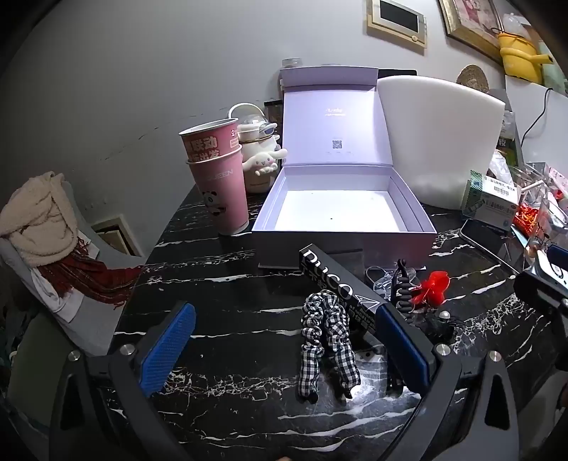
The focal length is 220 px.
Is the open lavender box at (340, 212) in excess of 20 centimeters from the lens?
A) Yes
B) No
A)
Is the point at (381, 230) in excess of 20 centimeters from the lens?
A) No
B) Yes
B)
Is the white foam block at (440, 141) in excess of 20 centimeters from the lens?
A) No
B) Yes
B)
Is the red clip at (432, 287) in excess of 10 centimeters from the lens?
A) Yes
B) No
A)
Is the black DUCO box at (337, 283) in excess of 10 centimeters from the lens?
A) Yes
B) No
A)
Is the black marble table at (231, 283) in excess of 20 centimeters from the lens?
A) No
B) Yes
B)
